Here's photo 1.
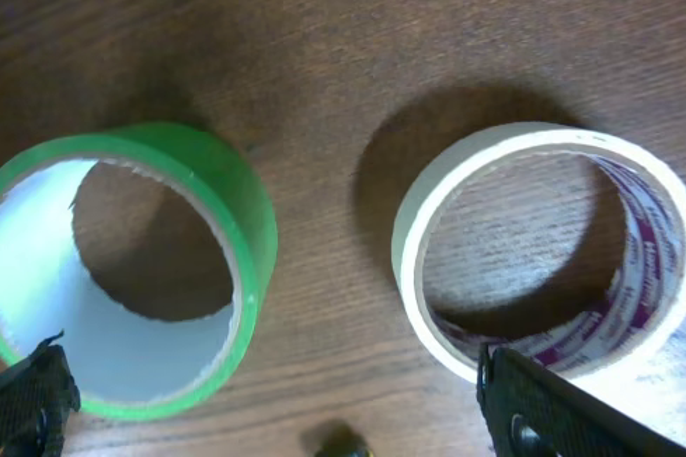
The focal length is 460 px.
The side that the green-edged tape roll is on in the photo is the left.
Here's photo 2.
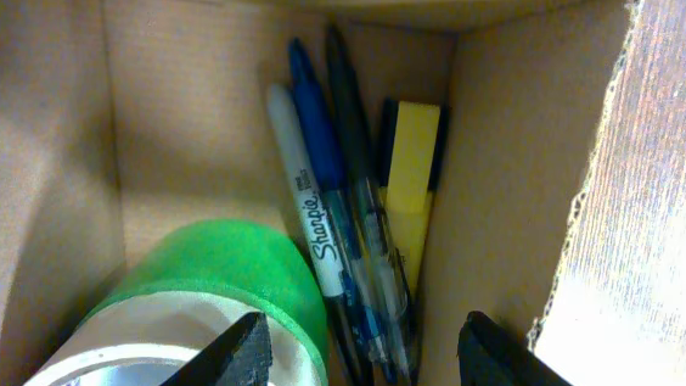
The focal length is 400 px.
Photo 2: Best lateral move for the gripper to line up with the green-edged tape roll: left.
